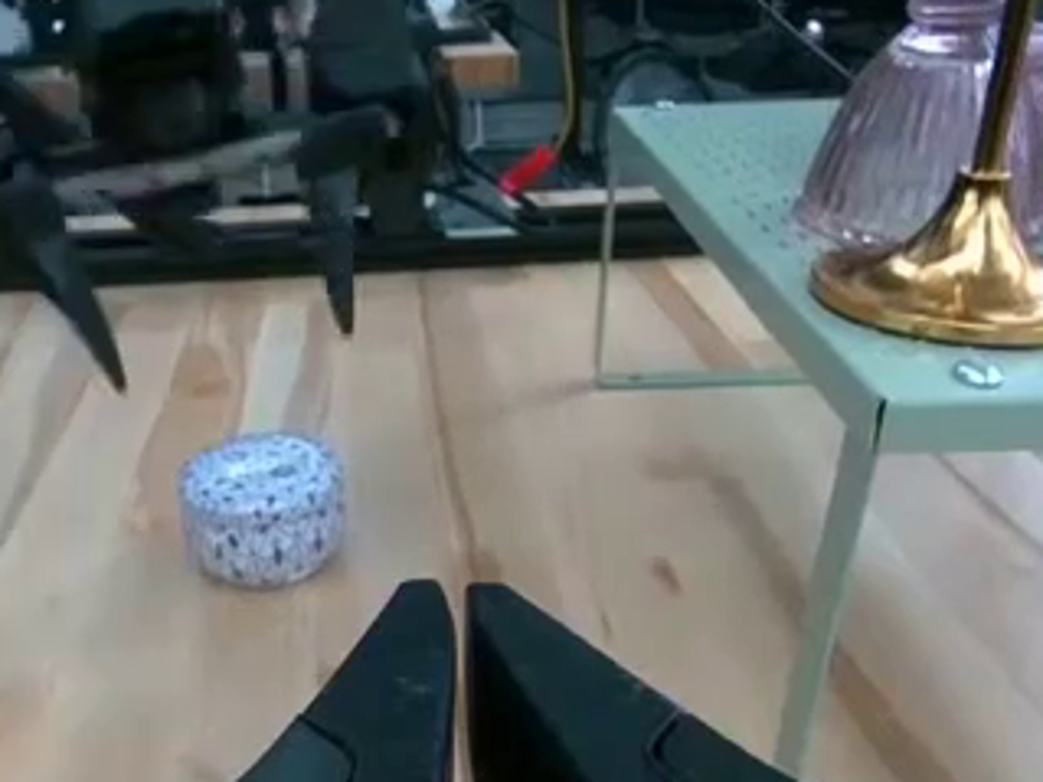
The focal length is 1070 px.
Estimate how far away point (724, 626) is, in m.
0.364
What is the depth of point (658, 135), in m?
0.425
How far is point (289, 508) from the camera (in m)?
0.369
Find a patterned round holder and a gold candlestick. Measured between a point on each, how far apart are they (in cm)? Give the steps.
Patterned round holder: at (266, 479), depth ≈ 38.2 cm
Gold candlestick: at (956, 286), depth ≈ 23.6 cm
Difference across the image ≈ 17.4 cm
Depth difference = 38.2 - 23.6 = 14.6 cm
Straight-line distance = √(difference across the image² + depth difference²) = √(17.4² + 14.6²) = 22.7 cm
